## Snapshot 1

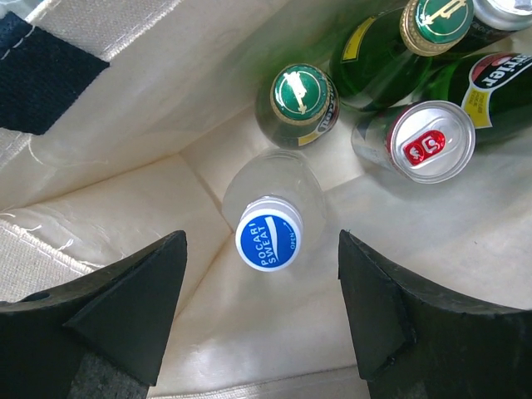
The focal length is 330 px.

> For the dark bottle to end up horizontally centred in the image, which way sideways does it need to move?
Left
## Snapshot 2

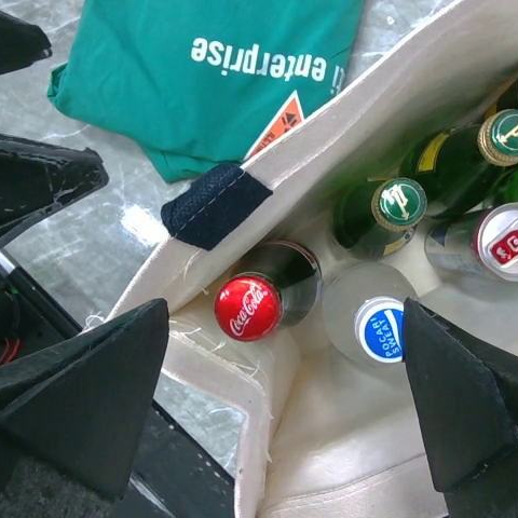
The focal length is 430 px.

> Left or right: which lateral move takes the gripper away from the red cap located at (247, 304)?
Right
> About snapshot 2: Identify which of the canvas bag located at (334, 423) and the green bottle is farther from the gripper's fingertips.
The green bottle
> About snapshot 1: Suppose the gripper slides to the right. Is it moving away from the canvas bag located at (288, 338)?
No
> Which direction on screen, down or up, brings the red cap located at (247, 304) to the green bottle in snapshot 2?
Up
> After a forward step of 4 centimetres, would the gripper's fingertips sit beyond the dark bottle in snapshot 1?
No
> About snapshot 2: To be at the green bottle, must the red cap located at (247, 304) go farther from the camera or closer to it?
Farther
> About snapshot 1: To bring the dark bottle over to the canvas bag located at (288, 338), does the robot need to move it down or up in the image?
Down
